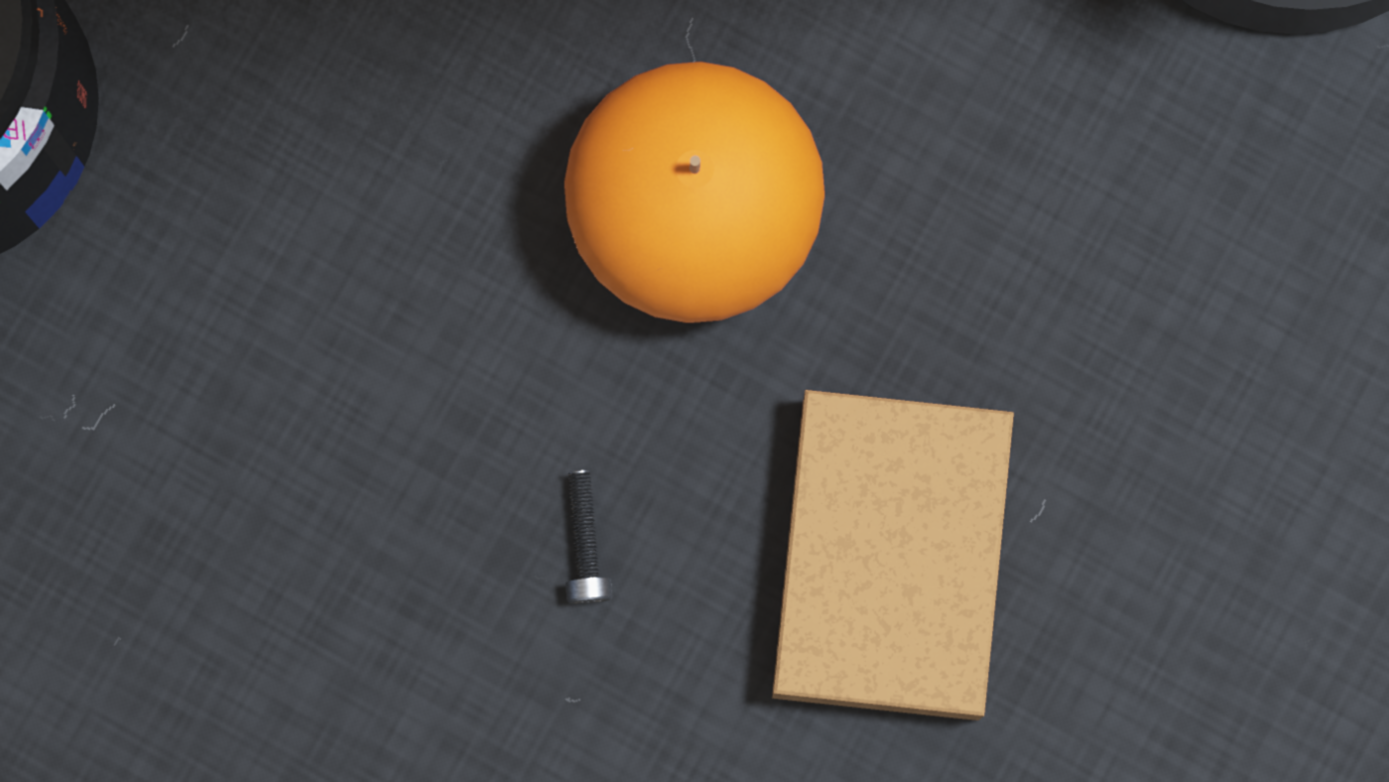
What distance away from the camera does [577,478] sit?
1.02 m

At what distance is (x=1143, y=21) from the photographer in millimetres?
1047

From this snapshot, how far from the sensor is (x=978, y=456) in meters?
1.01

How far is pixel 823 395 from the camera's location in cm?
101.3

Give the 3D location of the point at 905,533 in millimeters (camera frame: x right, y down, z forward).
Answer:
(52, 35, 1008)

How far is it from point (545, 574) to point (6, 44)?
0.19 metres

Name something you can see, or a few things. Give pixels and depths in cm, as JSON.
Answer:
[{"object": "box", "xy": [893, 555], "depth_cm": 100.8}]

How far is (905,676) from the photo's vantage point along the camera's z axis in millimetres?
1003

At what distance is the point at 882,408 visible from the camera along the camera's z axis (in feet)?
3.32

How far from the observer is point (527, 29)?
1046 millimetres

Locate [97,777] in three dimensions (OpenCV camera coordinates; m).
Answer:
(-0.149, 0.096, 1.019)

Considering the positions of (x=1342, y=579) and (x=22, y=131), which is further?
(x=1342, y=579)

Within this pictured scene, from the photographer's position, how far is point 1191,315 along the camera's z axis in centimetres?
103.7

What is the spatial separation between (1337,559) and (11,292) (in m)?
0.34

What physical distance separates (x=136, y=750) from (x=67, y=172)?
145 millimetres

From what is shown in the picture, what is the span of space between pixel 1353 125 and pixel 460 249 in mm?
230
